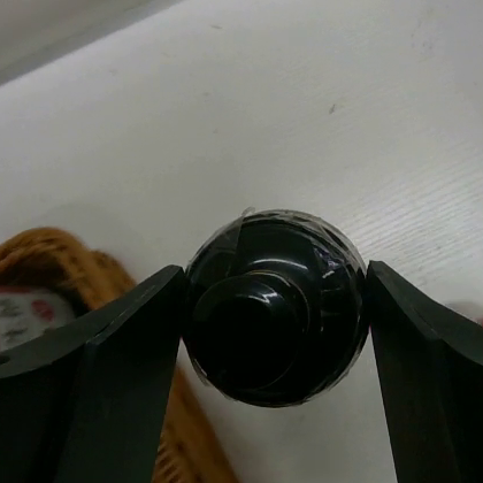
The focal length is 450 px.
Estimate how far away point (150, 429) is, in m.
0.11
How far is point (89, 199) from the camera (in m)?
0.34
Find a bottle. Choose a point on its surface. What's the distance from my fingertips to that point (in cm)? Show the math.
Where the fingertips would meet: pixel (275, 274), depth ≈ 14.9 cm
Bottle: pixel (277, 329), depth ≈ 11.0 cm
Forward = object depth - fingertip depth = 11.0 - 14.9 = -3.9 cm
Right of the fingertips ≈ 0.2 cm
Down from the fingertips ≈ 0.8 cm
Straight-line distance = √(forward² + right² + down²) = √((-3.9)² + 0.2² + 0.8²) = 4.0 cm
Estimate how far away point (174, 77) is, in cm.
35.0
